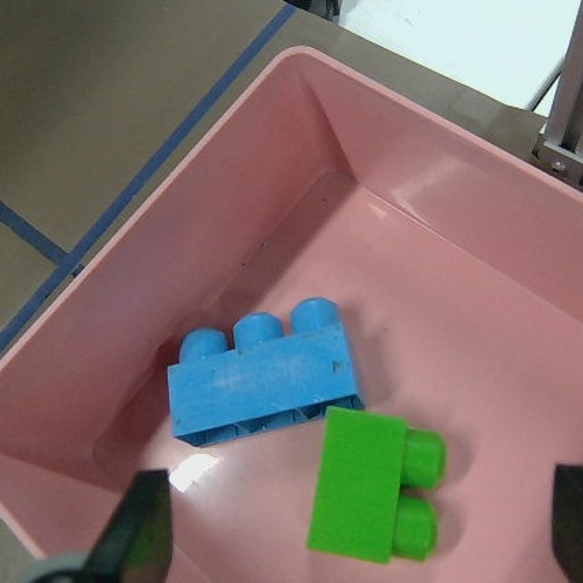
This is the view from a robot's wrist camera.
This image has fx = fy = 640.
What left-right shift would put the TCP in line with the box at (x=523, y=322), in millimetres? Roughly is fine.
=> 101 right
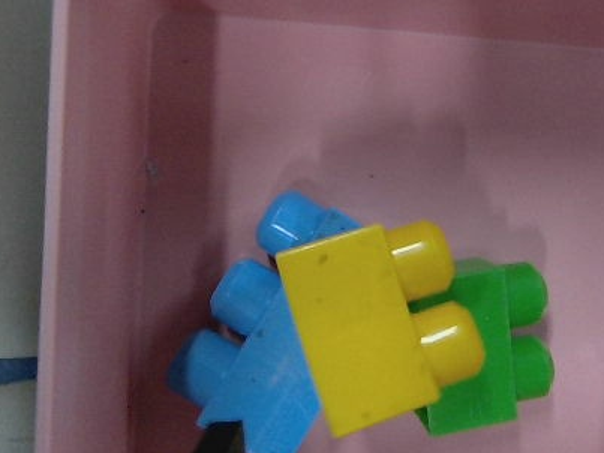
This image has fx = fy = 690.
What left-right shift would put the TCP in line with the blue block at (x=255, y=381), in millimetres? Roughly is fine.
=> 68 left
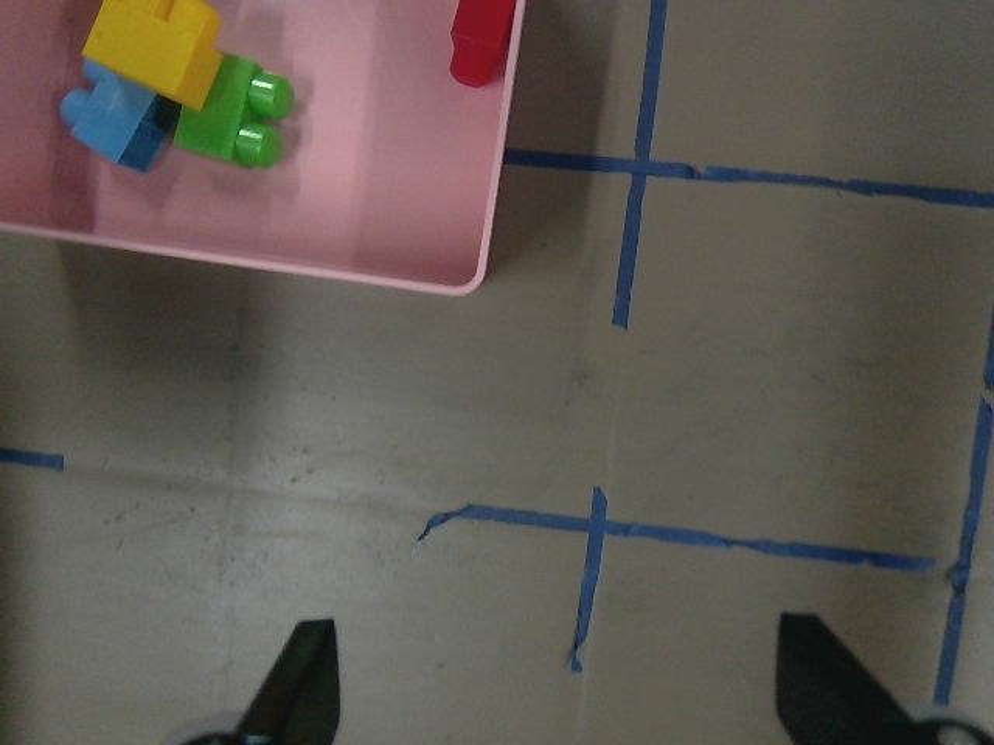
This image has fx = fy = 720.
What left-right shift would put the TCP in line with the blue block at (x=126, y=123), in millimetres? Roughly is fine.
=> 245 left
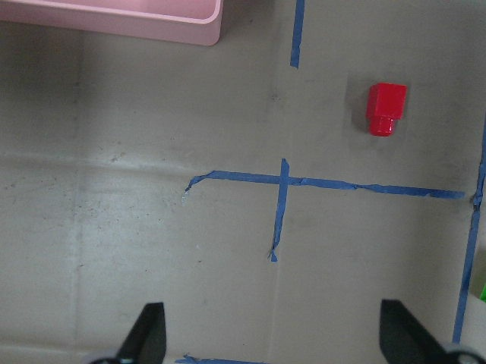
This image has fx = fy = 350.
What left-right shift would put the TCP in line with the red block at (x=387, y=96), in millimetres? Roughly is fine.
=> 144 right
